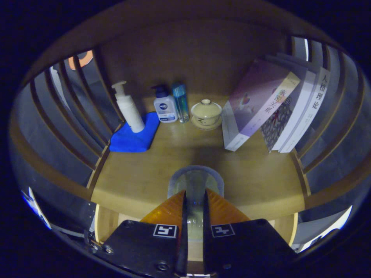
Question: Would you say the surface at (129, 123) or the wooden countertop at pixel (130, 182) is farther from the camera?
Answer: surface at (129, 123)

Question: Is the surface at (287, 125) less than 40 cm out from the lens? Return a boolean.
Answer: True

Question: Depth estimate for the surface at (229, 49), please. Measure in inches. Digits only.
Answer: 8.3

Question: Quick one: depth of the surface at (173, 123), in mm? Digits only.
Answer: 393

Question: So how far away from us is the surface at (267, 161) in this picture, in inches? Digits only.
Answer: 9.8

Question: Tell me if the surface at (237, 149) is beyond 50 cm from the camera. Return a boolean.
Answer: False

